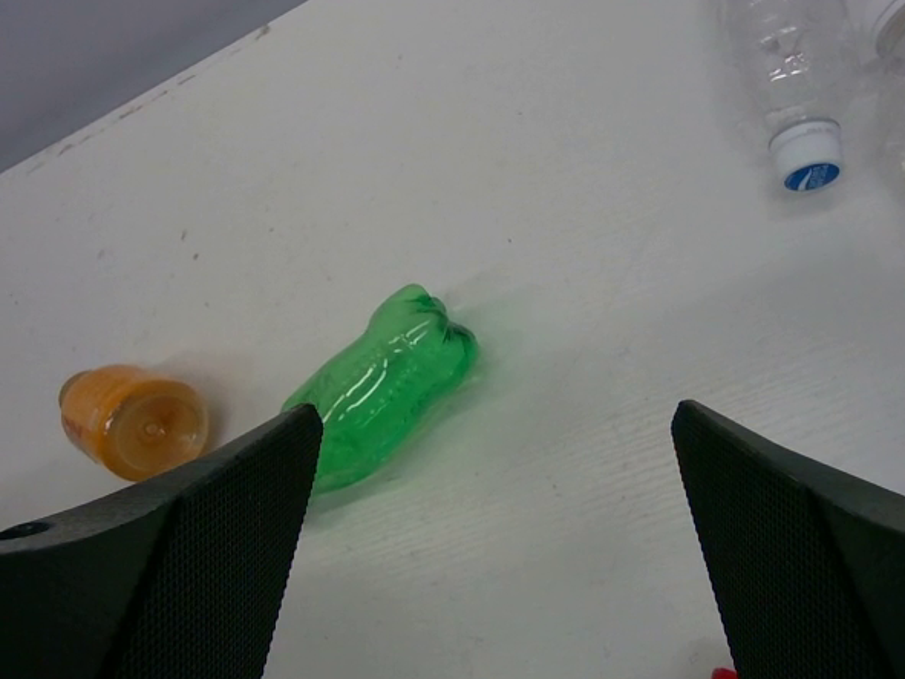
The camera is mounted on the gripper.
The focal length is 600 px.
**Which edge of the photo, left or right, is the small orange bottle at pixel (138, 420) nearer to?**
left

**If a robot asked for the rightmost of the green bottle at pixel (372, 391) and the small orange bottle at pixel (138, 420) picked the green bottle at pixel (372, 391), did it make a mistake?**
no

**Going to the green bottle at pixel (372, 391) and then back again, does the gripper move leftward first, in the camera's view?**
yes

